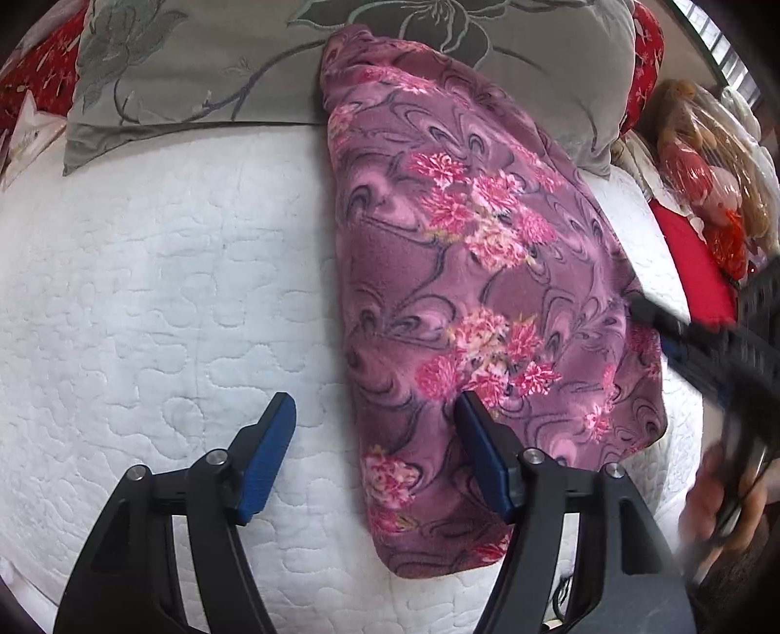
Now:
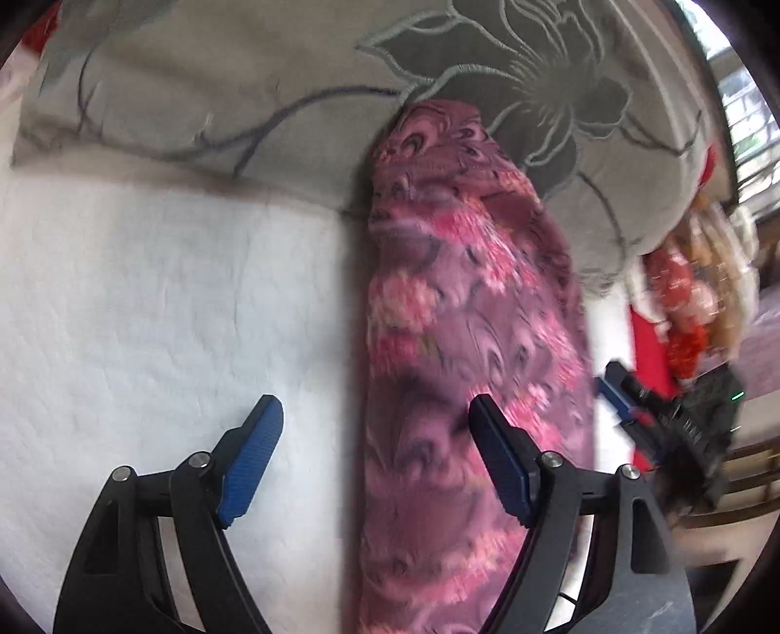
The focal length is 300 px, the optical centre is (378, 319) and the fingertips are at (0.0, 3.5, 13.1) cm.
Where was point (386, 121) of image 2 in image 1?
[320, 58]
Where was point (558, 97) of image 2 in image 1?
[442, 1]
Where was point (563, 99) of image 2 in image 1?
[447, 0]
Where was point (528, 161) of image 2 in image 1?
[441, 50]
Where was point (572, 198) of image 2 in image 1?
[501, 69]
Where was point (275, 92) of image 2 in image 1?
[247, 66]
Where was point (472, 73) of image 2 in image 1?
[368, 9]
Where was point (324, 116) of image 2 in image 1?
[281, 69]
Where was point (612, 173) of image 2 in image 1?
[525, 39]
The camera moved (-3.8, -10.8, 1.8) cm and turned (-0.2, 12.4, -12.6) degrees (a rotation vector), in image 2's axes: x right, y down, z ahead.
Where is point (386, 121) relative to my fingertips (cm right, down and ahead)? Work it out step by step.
In image 1: (320, 58)
Lens distortion: too large to triangulate
Estimated depth ≈ 14.7 cm
Right of the camera ≈ 0.4 cm
Down from the camera ≈ -11.6 cm
Offset = (right, down, depth) - fingertips = (0.4, -11.6, 14.7) - (0.0, 3.5, 13.1) = (0.4, -15.1, 1.6) cm
If I closed now, would that point be between the fingertips? no
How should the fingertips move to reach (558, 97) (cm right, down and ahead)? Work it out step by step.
In image 1: (442, 1)
Lens distortion: too large to triangulate
Estimated depth ≈ 13.1 cm
Right of the camera ≈ 12.1 cm
Down from the camera ≈ -14.9 cm
Offset = (right, down, depth) - fingertips = (12.1, -14.9, 13.1) - (0.0, 3.5, 13.1) = (12.1, -18.4, 0.0) cm
If I closed now, would that point be between the fingertips? no
